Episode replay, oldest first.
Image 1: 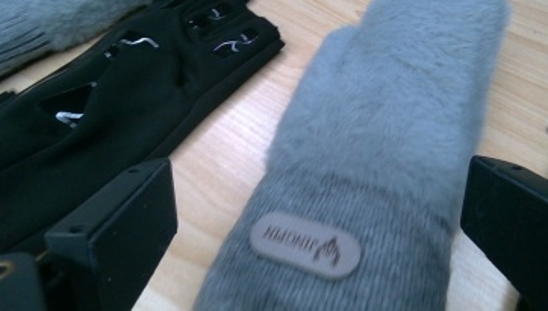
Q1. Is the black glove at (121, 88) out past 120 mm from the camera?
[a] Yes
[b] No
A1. a

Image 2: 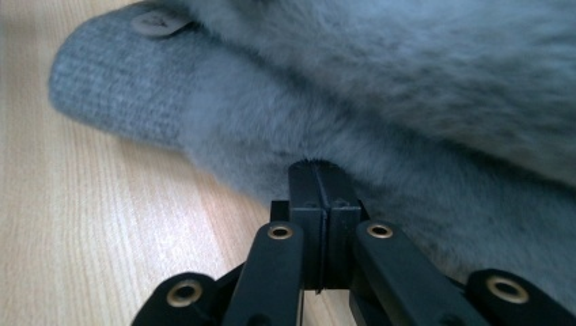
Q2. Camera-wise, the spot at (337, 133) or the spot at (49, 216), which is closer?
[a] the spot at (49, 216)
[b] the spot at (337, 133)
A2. b

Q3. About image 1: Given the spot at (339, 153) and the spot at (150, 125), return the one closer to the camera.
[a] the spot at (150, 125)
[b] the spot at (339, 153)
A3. b

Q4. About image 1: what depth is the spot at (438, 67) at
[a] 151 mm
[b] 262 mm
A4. a

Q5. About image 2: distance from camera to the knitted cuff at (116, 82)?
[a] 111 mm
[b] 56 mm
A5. a

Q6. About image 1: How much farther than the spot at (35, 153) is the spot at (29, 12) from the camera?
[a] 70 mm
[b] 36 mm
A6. b

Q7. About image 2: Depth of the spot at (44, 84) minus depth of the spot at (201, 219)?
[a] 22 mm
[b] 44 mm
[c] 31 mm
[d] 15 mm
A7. b

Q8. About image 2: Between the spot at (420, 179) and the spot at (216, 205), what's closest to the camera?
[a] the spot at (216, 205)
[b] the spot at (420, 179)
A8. b

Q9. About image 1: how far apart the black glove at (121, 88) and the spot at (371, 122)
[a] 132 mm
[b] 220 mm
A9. a

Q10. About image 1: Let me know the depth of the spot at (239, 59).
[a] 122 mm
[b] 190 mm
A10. b

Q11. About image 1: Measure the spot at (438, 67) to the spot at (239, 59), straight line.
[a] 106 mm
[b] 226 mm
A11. a

